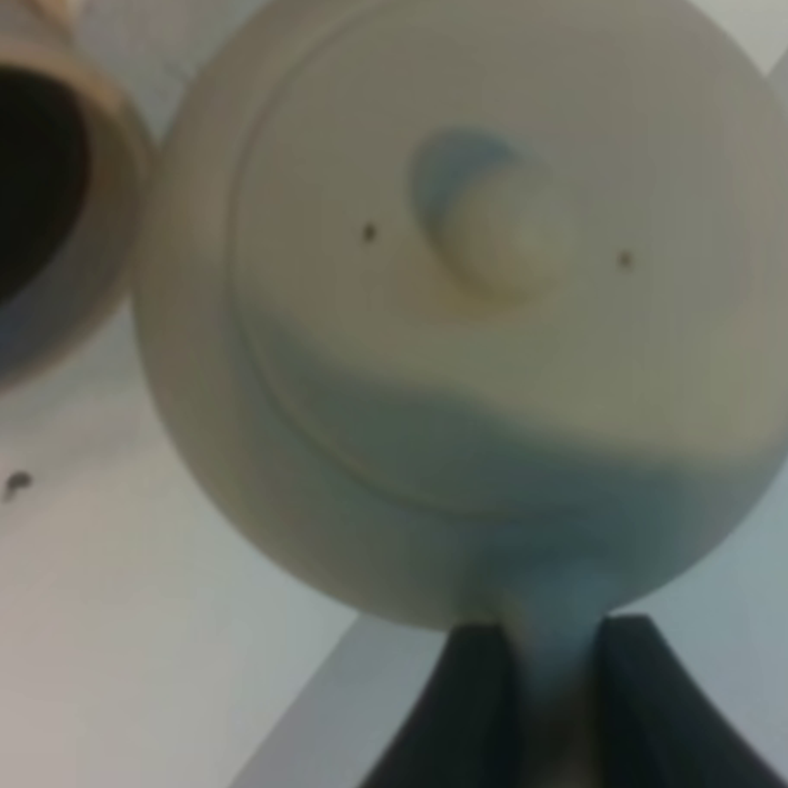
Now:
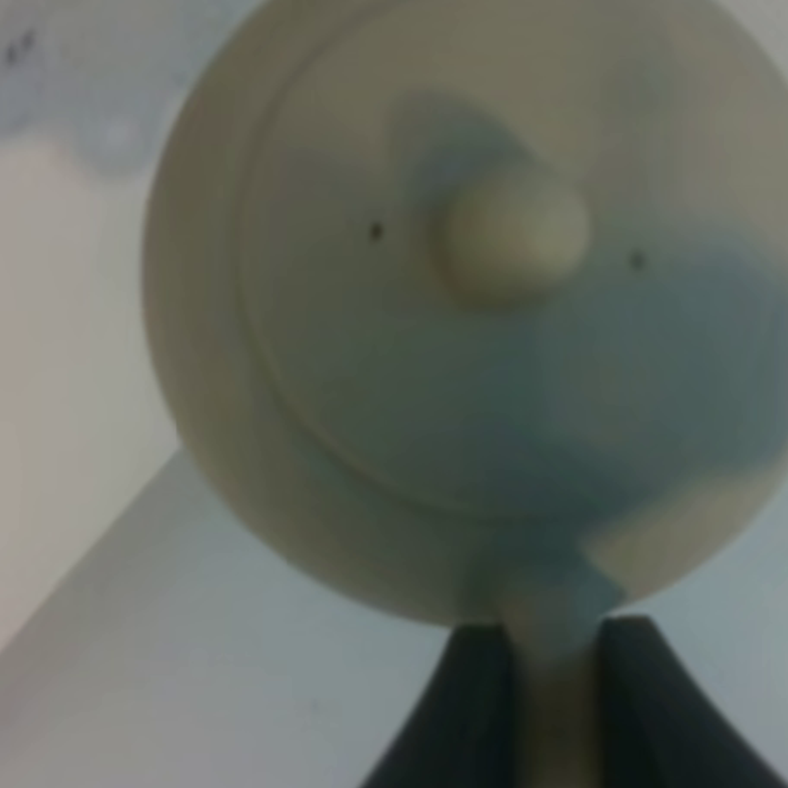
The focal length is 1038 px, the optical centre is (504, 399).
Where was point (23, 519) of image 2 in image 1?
[220, 682]
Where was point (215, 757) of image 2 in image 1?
out of view
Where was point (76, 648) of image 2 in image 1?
out of view
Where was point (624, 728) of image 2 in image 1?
on the gripper
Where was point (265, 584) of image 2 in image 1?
hidden
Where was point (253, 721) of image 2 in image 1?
out of view
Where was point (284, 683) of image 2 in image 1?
out of view
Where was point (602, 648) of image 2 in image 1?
on the gripper
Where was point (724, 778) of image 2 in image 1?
on the gripper
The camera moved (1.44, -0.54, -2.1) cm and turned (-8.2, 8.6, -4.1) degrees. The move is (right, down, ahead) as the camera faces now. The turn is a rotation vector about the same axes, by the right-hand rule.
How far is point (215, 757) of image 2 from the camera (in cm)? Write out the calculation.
Same point in image 1: out of view, so can't triangulate
Estimated depth ≈ 45.5 cm
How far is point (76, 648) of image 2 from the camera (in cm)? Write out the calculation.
Same point in image 1: out of view, so can't triangulate
Estimated depth ≈ 46.2 cm
